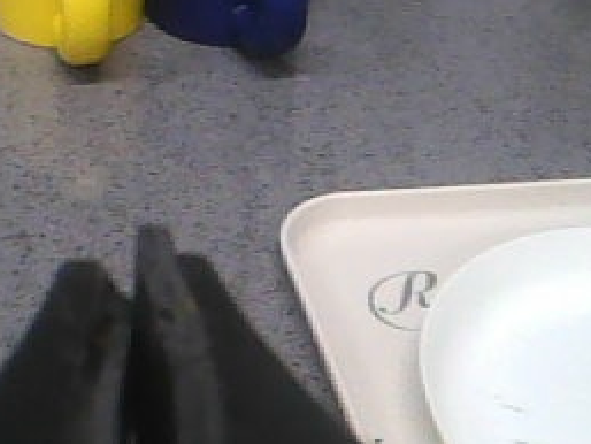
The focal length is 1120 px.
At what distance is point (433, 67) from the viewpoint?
23.59 inches

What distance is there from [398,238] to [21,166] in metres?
0.164

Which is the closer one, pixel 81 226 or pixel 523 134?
pixel 81 226

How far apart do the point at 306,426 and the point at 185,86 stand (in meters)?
0.484

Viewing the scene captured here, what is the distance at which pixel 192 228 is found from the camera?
18.32 inches

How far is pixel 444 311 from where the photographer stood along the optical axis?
415 millimetres

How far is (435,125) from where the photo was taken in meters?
0.551

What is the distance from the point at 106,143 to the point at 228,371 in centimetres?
42.6

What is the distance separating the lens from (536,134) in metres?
0.553

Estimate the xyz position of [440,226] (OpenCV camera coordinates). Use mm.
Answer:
(59, 1, 482)

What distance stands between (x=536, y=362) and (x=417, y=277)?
0.183 feet

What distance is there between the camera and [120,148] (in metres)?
0.508

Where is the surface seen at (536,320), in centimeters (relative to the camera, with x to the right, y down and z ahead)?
(8.6, 3.4, 43.5)

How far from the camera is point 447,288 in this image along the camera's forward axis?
420 mm

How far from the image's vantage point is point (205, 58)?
588mm

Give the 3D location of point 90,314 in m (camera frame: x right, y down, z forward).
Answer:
(-0.019, 0.009, 0.104)

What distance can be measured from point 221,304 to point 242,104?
0.448 metres

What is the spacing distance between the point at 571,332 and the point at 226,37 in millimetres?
250

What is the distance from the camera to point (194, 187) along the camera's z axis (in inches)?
19.23
